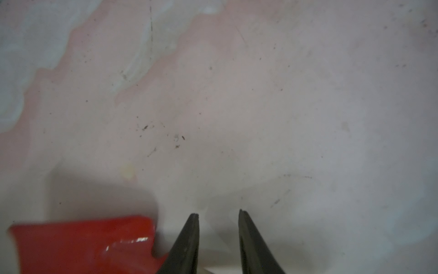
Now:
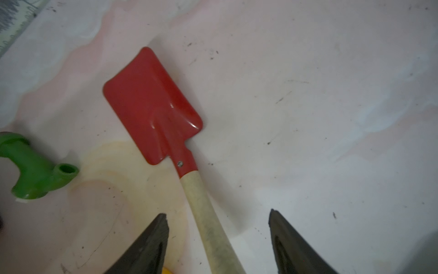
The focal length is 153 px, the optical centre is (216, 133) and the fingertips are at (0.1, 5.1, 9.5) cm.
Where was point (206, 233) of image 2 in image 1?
out of view
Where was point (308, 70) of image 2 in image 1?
[310, 160]
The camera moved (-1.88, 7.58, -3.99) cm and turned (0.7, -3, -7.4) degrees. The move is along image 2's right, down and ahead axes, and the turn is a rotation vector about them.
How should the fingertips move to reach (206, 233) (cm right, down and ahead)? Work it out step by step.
Same point in image 1: out of view, so can't triangulate
Depth by eye: about 10.9 cm
Right of the camera: about -0.7 cm
Down from the camera: about 6.6 cm
From the fingertips = (right, down, depth) - fingertips = (-0.7, 6.6, 10.9) - (0.1, 5.1, 9.5) = (-0.8, 1.5, 1.4) cm
Between the fingers? no
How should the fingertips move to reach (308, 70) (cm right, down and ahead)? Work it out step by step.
Same point in image 1: (310, 160)
Lens distortion: small
Without the rotation = (310, 160) rotated by (-0.7, 3, 7.4) degrees = (317, 176)
Shift in y = 176 - 70 = 106 px
Pixels from centre = 176 - 133 = 43 px
Depth = (focal length * move down - pixels from centre * move ahead) / shift = (153 * 7.58 - 43 * (-3.99)) / 106 = (1159.74 - (-171.57)) / 106 = 1331.31 / 106 = 12.6 cm
Right of the camera: about 7.6 cm
Down from the camera: about -4.8 cm
From the fingertips = (right, down, depth) - fingertips = (7.6, -4.8, 12.6) - (0.1, 5.1, 9.5) = (7.5, -9.9, 3.1) cm
Between the fingers? no
